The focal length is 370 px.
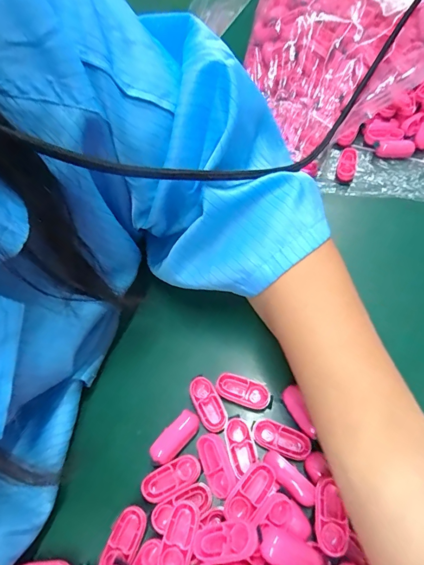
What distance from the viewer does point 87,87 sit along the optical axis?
16.8 centimetres

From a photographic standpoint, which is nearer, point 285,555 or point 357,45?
point 285,555

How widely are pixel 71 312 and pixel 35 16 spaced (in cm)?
13.9

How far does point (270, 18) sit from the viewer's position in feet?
1.229

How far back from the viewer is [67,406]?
0.750 ft

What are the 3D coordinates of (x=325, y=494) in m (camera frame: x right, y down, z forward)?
(0.059, 0.110, 0.192)

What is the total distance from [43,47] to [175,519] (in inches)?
9.08

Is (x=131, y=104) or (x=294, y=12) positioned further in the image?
(x=294, y=12)

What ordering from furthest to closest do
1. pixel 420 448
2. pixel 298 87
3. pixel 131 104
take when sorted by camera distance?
pixel 298 87 > pixel 131 104 > pixel 420 448

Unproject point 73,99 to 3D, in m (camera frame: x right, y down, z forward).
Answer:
(-0.062, -0.082, 0.165)

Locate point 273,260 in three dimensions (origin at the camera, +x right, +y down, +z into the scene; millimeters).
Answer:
(34, -12, 208)

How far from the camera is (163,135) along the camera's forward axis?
19.9 centimetres

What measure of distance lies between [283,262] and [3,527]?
19.6 centimetres

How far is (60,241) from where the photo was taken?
206mm

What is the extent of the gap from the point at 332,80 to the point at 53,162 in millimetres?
295

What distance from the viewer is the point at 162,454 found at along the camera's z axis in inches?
8.47

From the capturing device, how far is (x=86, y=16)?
0.167 meters

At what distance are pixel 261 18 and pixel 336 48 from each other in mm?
92

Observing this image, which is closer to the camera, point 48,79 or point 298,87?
point 48,79

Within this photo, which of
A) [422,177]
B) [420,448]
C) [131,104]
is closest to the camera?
[420,448]

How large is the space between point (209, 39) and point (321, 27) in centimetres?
21.3

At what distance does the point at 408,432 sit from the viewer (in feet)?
0.523

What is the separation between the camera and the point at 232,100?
0.194 meters
